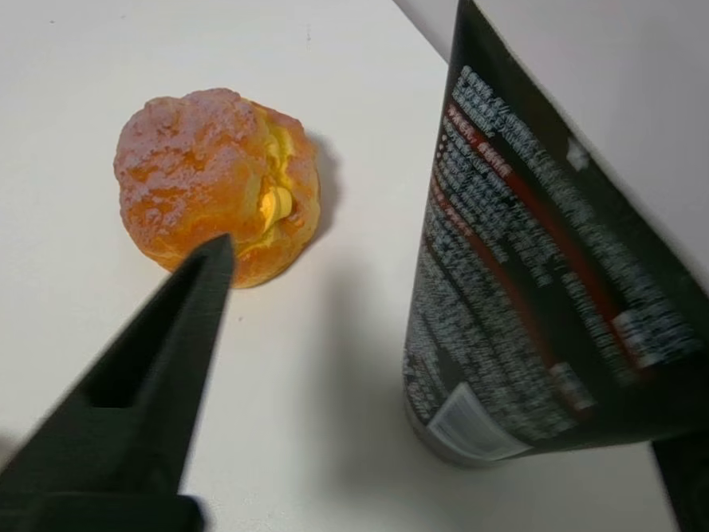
camera-to-tube at (529, 301) distance = 7.5 centimeters
farther one between the spot at pixel (324, 227) and the spot at pixel (612, 459) = the spot at pixel (324, 227)
